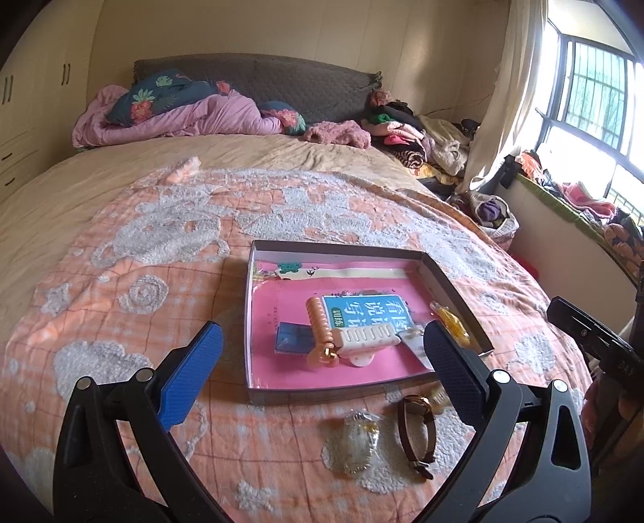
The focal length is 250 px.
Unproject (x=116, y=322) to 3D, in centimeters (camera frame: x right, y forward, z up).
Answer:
(-25.2, 22.1, -8.2)

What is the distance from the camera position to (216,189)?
0.558 m

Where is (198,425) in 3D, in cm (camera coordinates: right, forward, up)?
(-11.0, 16.4, -15.1)

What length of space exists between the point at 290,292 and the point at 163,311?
0.170m

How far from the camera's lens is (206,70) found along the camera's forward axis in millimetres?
1396

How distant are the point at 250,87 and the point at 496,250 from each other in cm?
193.4

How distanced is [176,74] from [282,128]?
0.817 m

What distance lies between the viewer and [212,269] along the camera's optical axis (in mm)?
329

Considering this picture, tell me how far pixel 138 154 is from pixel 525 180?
243.2 cm

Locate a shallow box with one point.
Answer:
(257, 386)

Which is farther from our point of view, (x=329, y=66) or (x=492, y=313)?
(x=329, y=66)

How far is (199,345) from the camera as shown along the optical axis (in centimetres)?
8.6

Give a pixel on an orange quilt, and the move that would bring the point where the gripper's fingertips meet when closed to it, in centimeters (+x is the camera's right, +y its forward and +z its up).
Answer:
[120, 322], offset (-24.6, 9.3, -4.6)

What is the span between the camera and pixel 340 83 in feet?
5.486

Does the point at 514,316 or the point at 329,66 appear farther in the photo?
the point at 329,66

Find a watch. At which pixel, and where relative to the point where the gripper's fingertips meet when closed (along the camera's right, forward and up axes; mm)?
[418,434], offset (103, 66, -153)

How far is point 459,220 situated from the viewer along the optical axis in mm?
708

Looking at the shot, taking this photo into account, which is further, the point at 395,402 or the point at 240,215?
the point at 240,215

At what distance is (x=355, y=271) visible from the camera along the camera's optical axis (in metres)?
0.394

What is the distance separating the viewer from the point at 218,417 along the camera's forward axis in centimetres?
17.6
